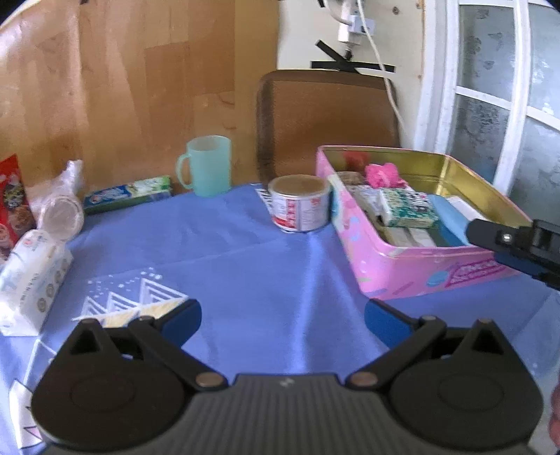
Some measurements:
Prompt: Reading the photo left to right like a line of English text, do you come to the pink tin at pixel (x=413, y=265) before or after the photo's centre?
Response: After.

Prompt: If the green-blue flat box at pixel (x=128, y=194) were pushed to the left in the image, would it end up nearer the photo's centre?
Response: No.

